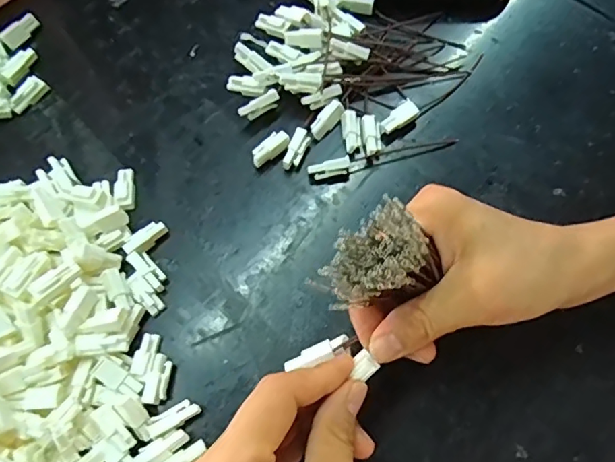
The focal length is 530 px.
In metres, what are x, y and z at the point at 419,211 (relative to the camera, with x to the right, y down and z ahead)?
(0.050, -0.009, 0.231)

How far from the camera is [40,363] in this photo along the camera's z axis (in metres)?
0.26

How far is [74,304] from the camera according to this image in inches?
10.84

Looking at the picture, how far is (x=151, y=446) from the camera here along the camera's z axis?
261 mm

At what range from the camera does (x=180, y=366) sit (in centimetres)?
28.3

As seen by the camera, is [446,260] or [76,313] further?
[76,313]

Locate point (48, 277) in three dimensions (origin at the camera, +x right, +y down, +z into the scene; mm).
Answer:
(-129, 24, 276)

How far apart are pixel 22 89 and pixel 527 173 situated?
31.7cm

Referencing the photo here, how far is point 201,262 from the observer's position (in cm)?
30.4

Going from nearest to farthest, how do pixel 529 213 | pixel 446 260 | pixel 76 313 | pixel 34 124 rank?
pixel 446 260
pixel 76 313
pixel 529 213
pixel 34 124

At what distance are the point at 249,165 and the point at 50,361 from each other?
15.0 centimetres

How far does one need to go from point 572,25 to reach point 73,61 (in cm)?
33.8

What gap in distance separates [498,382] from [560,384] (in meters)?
0.03

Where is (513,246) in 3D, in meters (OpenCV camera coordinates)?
(0.090, 0.007, 0.223)

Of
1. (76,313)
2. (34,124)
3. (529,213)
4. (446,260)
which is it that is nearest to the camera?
(446,260)

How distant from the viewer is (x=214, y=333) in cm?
28.8

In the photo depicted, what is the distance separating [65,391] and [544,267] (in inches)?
9.14

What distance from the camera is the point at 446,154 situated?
0.33 m

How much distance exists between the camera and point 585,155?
1.058ft

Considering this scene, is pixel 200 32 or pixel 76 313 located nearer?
pixel 76 313

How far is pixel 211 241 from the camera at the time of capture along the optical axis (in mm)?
308

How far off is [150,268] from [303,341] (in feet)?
0.30

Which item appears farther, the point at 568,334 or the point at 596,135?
the point at 596,135
